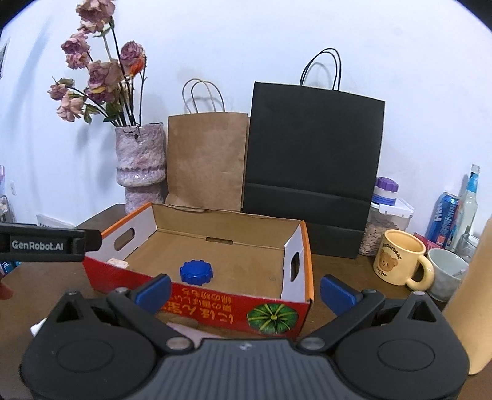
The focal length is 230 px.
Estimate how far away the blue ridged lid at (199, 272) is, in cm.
37.6
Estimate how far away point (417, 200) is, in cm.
48.0
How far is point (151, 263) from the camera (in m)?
0.390
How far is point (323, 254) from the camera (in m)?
0.462
